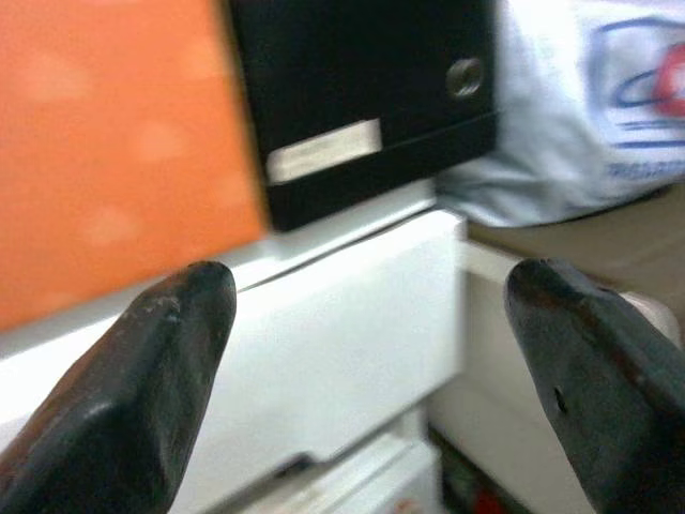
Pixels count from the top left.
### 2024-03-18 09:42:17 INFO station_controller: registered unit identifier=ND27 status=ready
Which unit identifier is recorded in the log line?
The recorded unit identifier is ND27.

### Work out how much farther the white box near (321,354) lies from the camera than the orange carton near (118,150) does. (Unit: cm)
9.0

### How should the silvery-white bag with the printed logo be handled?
It should be grasped gently, as it appears soft and could crease or tear.

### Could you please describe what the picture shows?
The blurry picture shows two dark gripper fingers in front of white furniture, with an orange patterned surface, a black box-like object and a silvery-white printed bag behind them.

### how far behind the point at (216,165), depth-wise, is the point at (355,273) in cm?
6.2

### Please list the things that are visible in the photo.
Gripper fingers, orange patterned surface, black box-like object, white furniture, printed bag

